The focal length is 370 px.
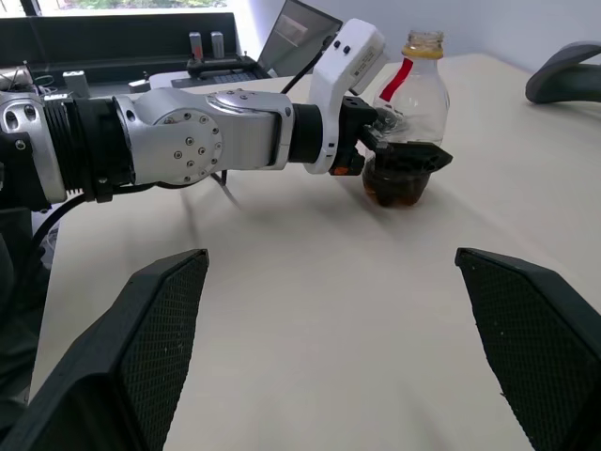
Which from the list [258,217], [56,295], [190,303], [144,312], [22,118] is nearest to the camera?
[144,312]

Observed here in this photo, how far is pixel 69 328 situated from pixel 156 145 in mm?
141

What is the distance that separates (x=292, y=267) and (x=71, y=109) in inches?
7.39

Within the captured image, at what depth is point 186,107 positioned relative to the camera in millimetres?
245

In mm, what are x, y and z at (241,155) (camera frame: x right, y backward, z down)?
(-44, -289, -55)

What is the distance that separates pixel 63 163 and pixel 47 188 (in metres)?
0.018

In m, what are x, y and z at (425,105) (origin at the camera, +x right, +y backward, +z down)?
(0.107, -0.310, -0.101)

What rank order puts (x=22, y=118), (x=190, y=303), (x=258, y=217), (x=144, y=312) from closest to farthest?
(x=144, y=312)
(x=190, y=303)
(x=22, y=118)
(x=258, y=217)

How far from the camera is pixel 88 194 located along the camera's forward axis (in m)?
0.244

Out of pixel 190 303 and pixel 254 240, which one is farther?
pixel 254 240

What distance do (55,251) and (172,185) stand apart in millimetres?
124

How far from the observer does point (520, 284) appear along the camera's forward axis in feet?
0.250

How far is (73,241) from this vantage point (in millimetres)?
318

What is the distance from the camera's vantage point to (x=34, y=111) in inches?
8.43

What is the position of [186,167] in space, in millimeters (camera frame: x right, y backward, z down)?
(-80, -264, -41)

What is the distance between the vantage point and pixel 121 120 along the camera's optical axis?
0.236 m

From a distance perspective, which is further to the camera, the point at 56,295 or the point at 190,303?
the point at 56,295

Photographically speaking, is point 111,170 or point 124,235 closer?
point 111,170

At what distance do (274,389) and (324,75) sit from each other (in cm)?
23.1

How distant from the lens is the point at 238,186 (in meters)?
0.387

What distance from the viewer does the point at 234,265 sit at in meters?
0.303

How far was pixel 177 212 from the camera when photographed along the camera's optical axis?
351mm

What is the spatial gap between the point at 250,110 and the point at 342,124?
8.0 cm
